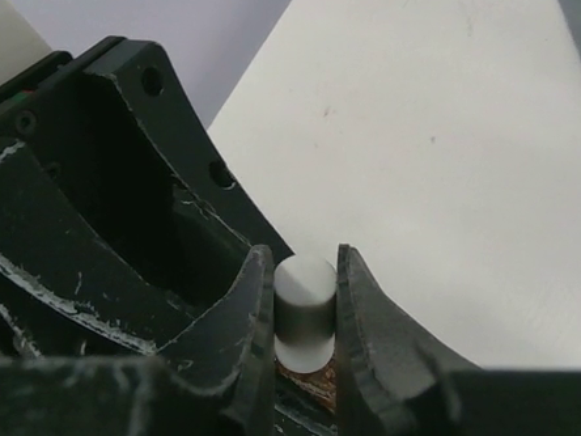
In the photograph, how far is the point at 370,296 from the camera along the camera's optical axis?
105 mm

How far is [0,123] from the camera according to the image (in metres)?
0.134

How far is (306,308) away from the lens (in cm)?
13.0

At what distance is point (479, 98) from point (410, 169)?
3.40 inches

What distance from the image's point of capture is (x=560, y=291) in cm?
39.3

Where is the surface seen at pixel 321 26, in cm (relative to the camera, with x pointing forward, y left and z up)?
(63.9, -3.6, 22.0)

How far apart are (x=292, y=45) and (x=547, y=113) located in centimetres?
32.1

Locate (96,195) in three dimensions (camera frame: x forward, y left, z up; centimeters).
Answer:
(15.9, 5.4, 0.6)

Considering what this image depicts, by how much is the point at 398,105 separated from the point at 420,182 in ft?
0.292

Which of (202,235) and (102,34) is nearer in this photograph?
(202,235)

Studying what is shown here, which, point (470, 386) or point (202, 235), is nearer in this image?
point (470, 386)

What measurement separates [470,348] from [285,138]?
30.0 centimetres

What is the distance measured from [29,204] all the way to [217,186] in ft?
0.170

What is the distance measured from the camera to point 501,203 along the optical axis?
440 millimetres

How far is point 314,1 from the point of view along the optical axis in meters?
0.662

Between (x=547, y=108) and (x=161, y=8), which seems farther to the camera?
(x=161, y=8)

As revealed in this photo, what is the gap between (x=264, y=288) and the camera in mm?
111

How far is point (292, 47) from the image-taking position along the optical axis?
656 millimetres

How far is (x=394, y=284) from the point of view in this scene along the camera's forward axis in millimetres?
472

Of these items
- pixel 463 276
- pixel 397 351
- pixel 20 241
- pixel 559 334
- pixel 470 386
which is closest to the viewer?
pixel 470 386

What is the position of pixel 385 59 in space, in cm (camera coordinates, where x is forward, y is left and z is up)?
(56.4, -9.7, 16.1)

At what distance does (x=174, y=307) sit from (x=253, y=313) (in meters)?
0.052

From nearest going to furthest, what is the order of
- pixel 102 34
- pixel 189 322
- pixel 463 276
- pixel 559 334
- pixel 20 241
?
pixel 20 241 < pixel 189 322 < pixel 559 334 < pixel 463 276 < pixel 102 34
